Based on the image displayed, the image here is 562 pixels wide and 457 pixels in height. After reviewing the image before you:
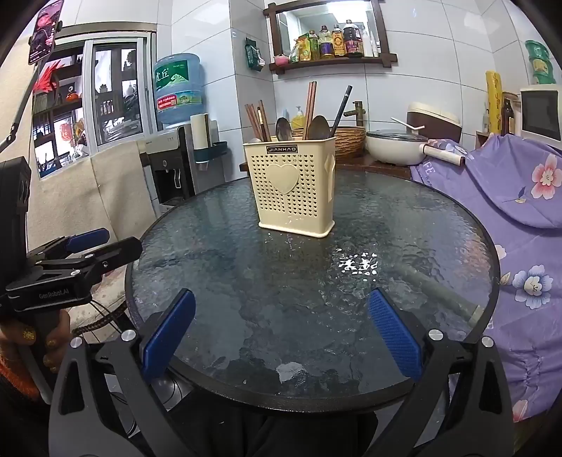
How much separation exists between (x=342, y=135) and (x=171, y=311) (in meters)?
0.93

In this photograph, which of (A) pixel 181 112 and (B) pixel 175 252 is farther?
(A) pixel 181 112

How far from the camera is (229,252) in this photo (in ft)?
1.16

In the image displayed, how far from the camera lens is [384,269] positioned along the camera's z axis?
274mm

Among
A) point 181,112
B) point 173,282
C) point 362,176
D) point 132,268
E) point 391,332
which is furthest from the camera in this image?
point 181,112

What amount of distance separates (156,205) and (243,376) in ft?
4.19

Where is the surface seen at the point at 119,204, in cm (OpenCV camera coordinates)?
(-88.7, -13.9, 94.3)

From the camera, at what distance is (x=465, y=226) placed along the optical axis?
0.33 metres

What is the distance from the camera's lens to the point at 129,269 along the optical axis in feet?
1.07

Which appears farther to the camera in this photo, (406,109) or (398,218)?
(406,109)

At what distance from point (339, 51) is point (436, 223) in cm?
110.2

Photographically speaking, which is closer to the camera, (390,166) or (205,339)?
(205,339)

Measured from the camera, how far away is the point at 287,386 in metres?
0.15

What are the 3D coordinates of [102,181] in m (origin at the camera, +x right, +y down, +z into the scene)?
(-0.933, -0.253, 0.821)

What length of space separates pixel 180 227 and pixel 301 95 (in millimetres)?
1151

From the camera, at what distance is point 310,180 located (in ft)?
1.08

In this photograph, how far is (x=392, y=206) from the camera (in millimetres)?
450

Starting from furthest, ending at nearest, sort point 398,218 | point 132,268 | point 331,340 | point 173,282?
point 398,218 → point 132,268 → point 173,282 → point 331,340

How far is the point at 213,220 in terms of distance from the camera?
48.4cm

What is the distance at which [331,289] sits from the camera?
25.5 cm

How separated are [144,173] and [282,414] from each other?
131.6 centimetres

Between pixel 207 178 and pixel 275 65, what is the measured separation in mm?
831

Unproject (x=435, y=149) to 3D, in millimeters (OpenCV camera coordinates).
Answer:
(586, -308, 631)
